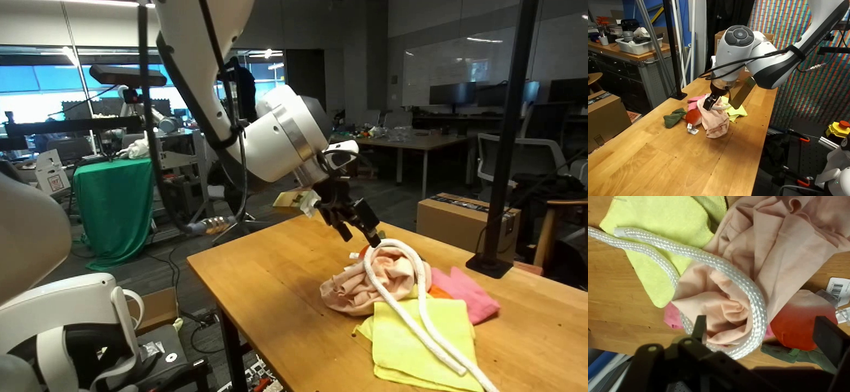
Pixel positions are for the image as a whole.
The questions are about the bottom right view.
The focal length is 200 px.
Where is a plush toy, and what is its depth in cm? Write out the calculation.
Position in the image: (801, 318)
Edges: (784, 345), (824, 299)
Size in pixels = √((824 - 784)² + (345 - 299)²) = 61 px
Physical size ≈ 7.8 cm
Depth = focal length × physical size / size in pixels = 200 × 7.8 / 61 = 25.6 cm
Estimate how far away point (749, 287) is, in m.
0.188
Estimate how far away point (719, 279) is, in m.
0.216
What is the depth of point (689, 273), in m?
0.236
